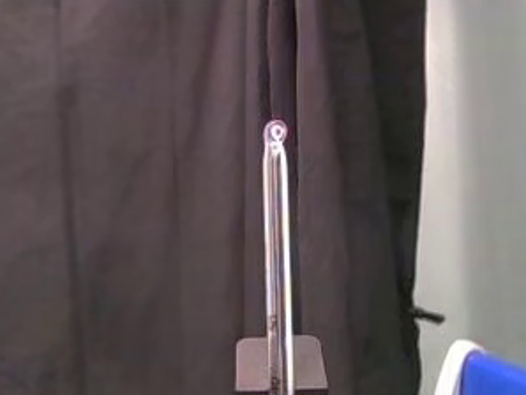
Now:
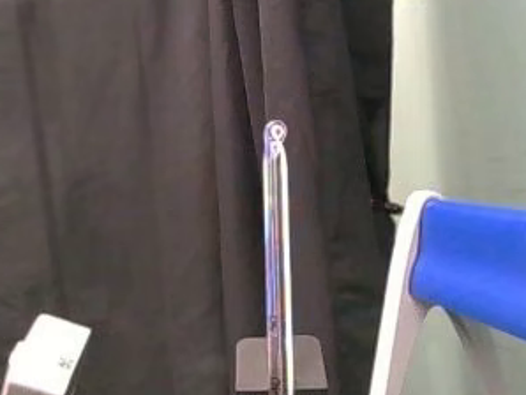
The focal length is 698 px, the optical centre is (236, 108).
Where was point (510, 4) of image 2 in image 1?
out of view
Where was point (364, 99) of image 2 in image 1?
[393, 202]
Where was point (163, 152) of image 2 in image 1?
[190, 242]
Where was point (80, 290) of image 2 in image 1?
[98, 376]
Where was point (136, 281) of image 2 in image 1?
[155, 371]
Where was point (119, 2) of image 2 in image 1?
[157, 91]
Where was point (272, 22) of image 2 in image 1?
[310, 131]
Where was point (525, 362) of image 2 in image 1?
out of view
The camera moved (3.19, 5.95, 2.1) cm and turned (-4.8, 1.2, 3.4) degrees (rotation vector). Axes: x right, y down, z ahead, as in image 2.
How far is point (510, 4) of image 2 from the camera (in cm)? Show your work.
Match in image 1: out of view, so can't triangulate
Estimated depth ~ 100.3 cm
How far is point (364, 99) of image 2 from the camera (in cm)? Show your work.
Match in image 1: (393, 202)
Lens distortion: small
Without the rotation = (393, 202) rotated by (4.8, -1.2, -3.4) degrees = (380, 134)
Shift in y = 134 - 99 = 35 px
Pixels from centre = 134 - 108 = 26 px
Depth = (focal length * move down - pixels from centre * move ahead) / shift = (698 * 5.95 - 26 * 2.1) / 35 = (4153.1 - 54.6) / 35 = 4098.5 / 35 = 117.1 cm
